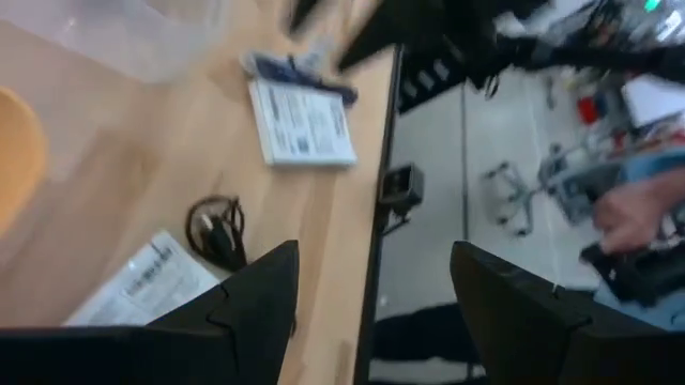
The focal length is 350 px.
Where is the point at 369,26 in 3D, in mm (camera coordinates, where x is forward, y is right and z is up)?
(239, 17, 117)

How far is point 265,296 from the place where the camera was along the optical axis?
73mm

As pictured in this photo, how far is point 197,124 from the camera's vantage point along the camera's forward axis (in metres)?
0.289

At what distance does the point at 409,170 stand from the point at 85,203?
312 millimetres

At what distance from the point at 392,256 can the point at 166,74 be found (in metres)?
1.670

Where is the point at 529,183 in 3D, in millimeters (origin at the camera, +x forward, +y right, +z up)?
(3532, 1881, 124)

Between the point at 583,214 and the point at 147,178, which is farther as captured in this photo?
the point at 583,214

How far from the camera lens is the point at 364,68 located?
0.505 metres

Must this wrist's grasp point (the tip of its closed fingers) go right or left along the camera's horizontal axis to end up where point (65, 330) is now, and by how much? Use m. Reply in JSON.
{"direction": "left", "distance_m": 0.039}

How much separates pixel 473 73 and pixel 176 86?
26.36 inches

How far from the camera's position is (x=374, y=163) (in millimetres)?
454

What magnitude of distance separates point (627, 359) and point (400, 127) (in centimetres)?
230.9

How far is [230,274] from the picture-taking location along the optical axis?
271 millimetres

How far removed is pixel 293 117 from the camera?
357 mm

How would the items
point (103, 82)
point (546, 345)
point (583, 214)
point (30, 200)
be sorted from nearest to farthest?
point (546, 345), point (30, 200), point (103, 82), point (583, 214)

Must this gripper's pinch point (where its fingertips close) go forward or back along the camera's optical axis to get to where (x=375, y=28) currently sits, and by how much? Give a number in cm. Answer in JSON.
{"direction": "forward", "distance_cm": 12.8}

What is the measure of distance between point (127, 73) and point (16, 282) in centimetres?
15.7

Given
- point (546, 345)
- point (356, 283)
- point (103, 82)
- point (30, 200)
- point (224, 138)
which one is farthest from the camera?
point (356, 283)

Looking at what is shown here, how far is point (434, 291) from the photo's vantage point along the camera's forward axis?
2039mm

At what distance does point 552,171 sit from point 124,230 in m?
3.151

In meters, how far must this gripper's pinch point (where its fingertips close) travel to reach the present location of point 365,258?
0.286

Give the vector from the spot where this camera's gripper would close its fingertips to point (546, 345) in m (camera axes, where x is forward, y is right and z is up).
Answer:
(-0.046, 0.027, -0.009)

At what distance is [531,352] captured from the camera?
0.223ft

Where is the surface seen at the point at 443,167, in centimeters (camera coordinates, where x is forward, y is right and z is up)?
(255.7, 72.3, 20.8)

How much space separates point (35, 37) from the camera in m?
0.220

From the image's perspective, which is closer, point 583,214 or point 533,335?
point 533,335

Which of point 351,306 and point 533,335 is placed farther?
point 351,306
